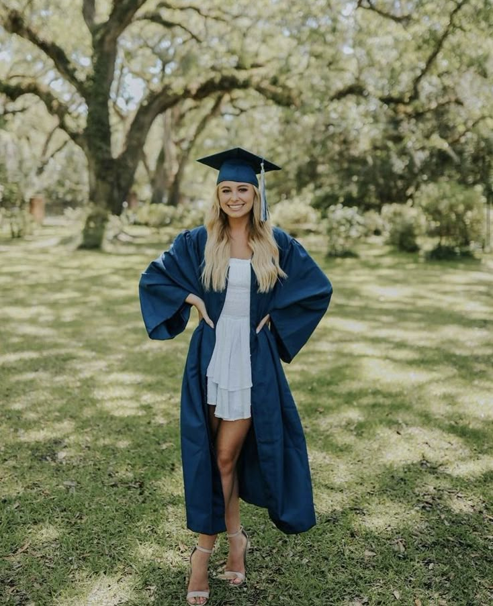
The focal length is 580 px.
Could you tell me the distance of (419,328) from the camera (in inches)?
316

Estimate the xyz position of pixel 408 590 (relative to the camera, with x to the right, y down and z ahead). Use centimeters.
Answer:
(80, 143, 289)

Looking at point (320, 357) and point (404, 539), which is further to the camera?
point (320, 357)

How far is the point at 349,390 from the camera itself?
5610 millimetres

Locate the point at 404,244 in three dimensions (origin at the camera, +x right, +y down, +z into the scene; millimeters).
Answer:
(4375, -1617, 16046)

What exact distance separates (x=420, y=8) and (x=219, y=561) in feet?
43.8

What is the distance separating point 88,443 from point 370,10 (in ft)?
43.7

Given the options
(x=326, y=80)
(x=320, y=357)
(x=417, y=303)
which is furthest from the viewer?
(x=326, y=80)

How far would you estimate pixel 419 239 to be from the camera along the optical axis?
51.6 ft

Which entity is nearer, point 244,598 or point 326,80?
point 244,598

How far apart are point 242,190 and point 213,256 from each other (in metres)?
0.36

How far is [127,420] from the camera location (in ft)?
16.0

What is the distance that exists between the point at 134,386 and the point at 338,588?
10.6 feet

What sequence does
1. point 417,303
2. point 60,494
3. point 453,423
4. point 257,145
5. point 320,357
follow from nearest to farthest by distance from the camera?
point 60,494 → point 453,423 → point 320,357 → point 417,303 → point 257,145

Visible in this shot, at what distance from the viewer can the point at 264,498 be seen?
2.99 metres

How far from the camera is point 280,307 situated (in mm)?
2902

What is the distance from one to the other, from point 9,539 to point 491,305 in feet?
26.8

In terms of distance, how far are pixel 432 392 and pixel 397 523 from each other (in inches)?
89.7

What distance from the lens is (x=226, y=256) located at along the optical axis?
9.27 ft

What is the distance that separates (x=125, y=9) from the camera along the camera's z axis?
15.0 metres

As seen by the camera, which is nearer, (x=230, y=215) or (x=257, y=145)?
(x=230, y=215)

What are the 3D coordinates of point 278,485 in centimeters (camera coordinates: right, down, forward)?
(16, 90, 287)

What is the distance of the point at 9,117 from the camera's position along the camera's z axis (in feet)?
73.1
